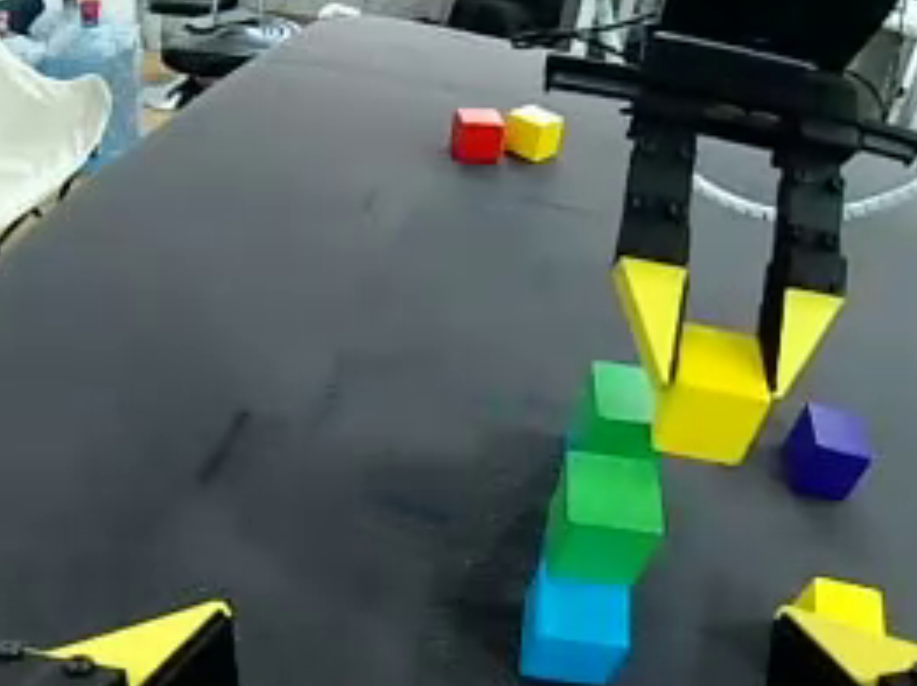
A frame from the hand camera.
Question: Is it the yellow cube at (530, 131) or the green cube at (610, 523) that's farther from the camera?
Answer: I think the yellow cube.

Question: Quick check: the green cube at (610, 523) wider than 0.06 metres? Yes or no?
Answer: no

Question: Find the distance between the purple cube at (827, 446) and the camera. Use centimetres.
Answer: I'd say 31 centimetres.

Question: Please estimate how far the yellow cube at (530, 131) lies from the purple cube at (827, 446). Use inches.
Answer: Best guess: 13 inches.

